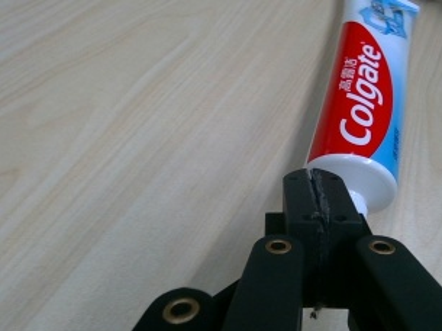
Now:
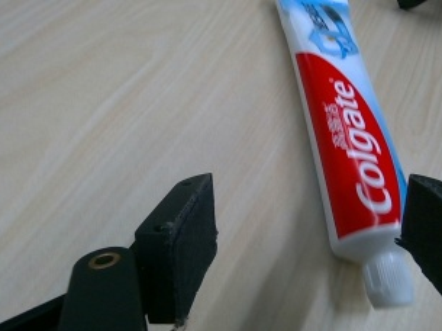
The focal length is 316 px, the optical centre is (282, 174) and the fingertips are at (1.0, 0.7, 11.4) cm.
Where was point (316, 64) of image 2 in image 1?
[356, 30]
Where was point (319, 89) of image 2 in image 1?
[348, 47]
